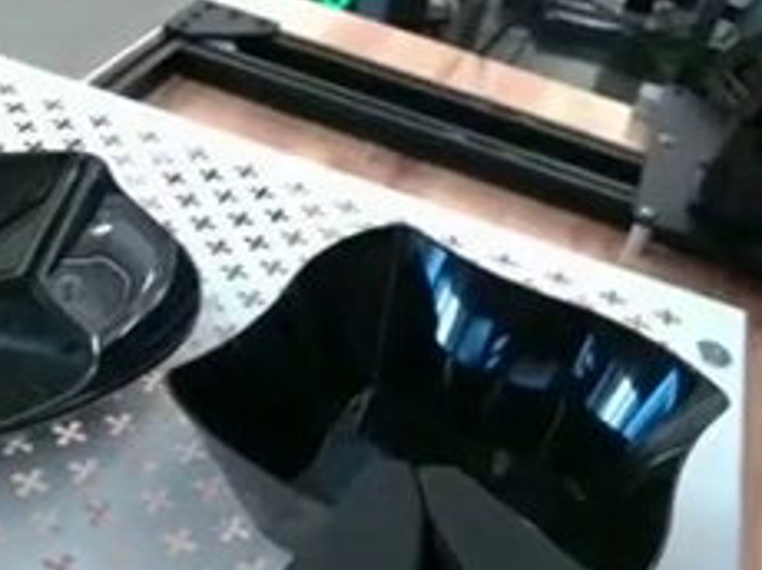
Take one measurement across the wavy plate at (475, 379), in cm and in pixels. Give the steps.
Actual span ≈ 9.1 cm
Edge pixels: (251, 326), (671, 515)
Span in pixels = √((671 − 251)² + (515 − 326)²) = 461 px
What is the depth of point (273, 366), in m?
0.224
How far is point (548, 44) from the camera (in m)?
2.733
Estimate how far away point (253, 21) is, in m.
0.739
